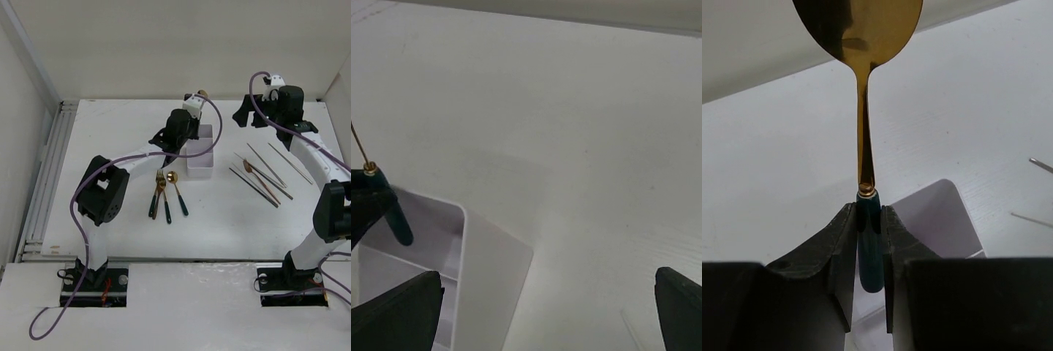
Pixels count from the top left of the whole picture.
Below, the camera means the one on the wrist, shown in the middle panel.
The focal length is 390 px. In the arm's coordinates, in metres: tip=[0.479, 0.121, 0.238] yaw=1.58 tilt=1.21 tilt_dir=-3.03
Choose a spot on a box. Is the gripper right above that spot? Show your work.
Box: at (485, 285)
Going straight down, the gripper lands at: (622, 322)
Offset right in the image ≈ -0.095 m
Offset up in the image ≈ 0.026 m
Image right, in the arm's axes = (cos(yaw), sin(yaw)) = (cos(1.58), sin(1.58)) = (-0.009, 1.000)
Image up, in the arm's axes = (-sin(yaw), cos(yaw)) = (-1.000, -0.009)
Move = offset right × image right + offset up × image up = -0.095 × (-0.009, 1.000) + 0.026 × (-1.000, -0.009) = (-0.025, -0.095) m
Goal = tip + move = (0.479, 0.121) + (-0.025, -0.095) = (0.454, 0.026) m
Length of the move = √((-0.025)² + (-0.095)²) = 0.098 m
Lined up (within 0.02 m)? 0.098 ≥ 0.02, so no
